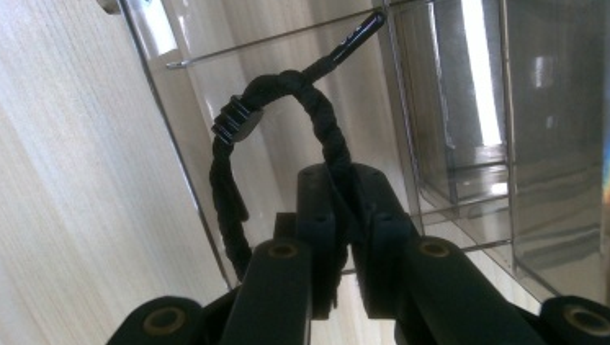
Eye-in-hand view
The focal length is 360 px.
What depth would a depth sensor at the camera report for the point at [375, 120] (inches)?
approx. 6.4 inches
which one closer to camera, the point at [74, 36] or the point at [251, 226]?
the point at [74, 36]
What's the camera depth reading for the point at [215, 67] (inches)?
approx. 5.8 inches
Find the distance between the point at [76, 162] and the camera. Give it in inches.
approx. 6.1 inches
